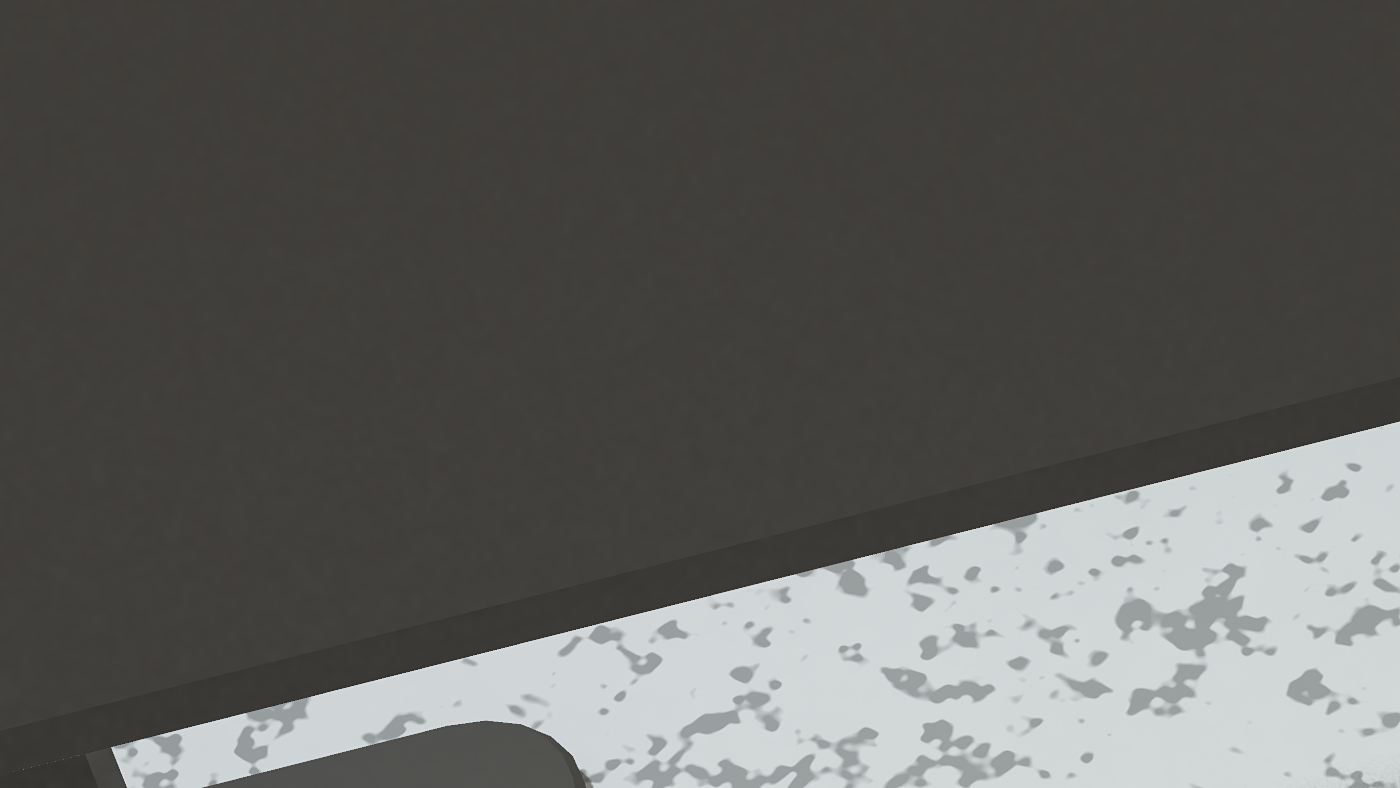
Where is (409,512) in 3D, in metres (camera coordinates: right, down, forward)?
(-0.050, 0.021, 0.782)

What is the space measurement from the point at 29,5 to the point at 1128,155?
0.611ft

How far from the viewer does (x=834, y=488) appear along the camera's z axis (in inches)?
31.29

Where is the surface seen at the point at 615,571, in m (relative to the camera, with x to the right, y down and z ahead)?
(-0.015, 0.031, 0.799)

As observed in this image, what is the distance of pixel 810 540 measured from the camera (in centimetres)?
80.3

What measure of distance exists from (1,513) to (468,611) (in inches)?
3.39

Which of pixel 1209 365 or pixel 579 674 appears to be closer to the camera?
pixel 1209 365

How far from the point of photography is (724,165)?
2.443 ft

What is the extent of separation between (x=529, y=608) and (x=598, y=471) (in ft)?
0.110

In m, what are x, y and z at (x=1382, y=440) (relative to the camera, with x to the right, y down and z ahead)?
(0.146, 0.010, 0.965)

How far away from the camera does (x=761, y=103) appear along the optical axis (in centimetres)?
73.8

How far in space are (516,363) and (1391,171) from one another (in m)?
0.153

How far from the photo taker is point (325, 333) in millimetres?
754

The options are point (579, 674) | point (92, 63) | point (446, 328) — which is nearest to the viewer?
point (92, 63)

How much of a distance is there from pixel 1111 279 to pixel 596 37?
108 millimetres

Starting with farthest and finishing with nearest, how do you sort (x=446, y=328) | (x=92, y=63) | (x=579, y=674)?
(x=579, y=674) > (x=446, y=328) > (x=92, y=63)

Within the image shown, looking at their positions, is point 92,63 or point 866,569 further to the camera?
point 866,569

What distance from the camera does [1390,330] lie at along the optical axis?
2.600 ft

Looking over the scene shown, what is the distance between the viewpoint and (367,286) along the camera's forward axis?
0.749 m

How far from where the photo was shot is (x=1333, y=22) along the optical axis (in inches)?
29.38

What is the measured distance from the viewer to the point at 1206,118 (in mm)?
755

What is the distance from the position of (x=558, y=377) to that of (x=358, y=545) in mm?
49

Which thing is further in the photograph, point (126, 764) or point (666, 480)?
point (126, 764)
